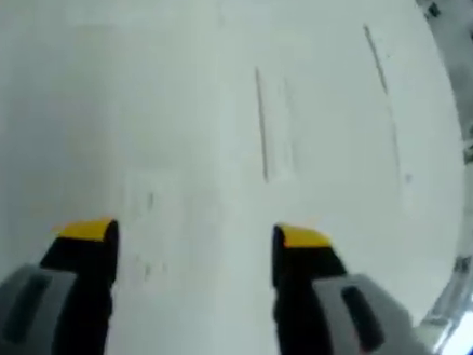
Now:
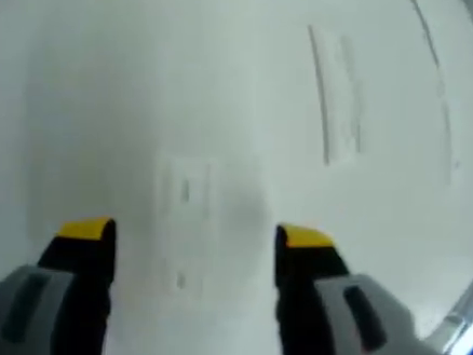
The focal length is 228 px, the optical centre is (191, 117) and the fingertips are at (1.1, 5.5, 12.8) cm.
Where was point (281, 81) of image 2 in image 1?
[227, 114]
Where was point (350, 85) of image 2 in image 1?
[289, 115]
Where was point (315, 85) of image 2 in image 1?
[257, 117]
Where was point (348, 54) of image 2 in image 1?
[288, 92]
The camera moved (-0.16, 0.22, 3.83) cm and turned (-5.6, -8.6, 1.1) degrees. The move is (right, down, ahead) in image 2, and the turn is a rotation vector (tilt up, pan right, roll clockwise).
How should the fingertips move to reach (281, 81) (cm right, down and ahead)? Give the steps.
Match in image 1: (227, 114)
Lens distortion: too large to triangulate
Estimated depth ≈ 13.7 cm
Right of the camera ≈ 5.8 cm
Down from the camera ≈ -2.3 cm
From the fingertips = (right, down, depth) - fingertips = (5.8, -2.3, 13.7) - (1.1, 5.5, 12.8) = (4.7, -7.8, 0.9) cm
Would closing now pinch that exact spot? no
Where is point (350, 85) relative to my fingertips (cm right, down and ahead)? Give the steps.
Match in image 1: (289, 115)
Lens distortion: too large to triangulate
Estimated depth ≈ 13.9 cm
Right of the camera ≈ 11.9 cm
Down from the camera ≈ -2.4 cm
From the fingertips = (right, down, depth) - fingertips = (11.9, -2.4, 13.9) - (1.1, 5.5, 12.8) = (10.8, -7.9, 1.1) cm
Would closing now pinch that exact spot? no
